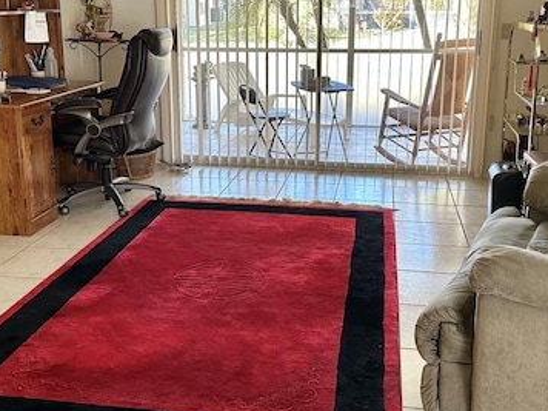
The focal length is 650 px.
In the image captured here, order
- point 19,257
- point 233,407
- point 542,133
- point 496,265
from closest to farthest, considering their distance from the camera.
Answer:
point 496,265 → point 233,407 → point 19,257 → point 542,133

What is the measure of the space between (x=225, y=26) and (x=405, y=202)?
2021mm

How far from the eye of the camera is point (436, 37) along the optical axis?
4899 mm

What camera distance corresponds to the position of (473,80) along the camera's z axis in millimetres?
4962

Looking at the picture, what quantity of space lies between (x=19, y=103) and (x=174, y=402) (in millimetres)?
2156

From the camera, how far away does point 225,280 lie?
3.28 metres

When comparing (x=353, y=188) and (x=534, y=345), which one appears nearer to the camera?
(x=534, y=345)

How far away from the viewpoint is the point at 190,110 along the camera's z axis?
5.45 meters

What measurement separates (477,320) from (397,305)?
115 centimetres

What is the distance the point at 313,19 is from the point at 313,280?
2542 millimetres

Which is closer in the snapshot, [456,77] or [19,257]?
[19,257]

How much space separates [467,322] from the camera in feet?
6.61

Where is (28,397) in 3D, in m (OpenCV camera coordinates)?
(-0.87, 0.67, 2.35)

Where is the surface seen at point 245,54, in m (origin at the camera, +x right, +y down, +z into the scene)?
(-0.23, -1.23, 5.18)

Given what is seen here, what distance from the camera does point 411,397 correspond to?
2.38m

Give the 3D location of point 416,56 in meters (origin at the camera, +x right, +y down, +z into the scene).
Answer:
(1.11, -1.17, 4.99)

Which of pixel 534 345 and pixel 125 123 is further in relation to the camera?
pixel 125 123

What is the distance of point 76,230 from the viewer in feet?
13.2

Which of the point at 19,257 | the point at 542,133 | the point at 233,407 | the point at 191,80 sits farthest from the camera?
the point at 191,80

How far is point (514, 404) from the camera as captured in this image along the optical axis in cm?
193

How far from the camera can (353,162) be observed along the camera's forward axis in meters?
5.40

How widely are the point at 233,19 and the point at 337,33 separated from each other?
2.78 ft

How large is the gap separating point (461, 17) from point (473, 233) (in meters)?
1.82
